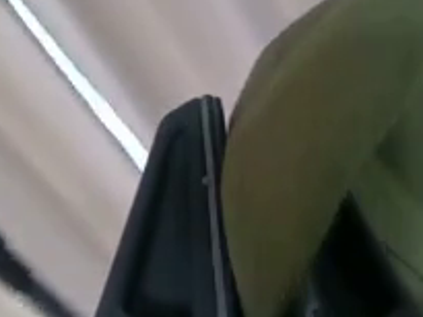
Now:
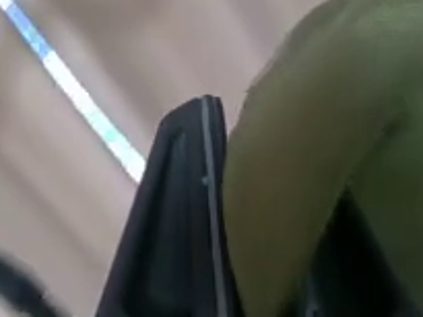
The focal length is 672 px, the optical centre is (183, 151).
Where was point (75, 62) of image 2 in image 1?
[39, 1]
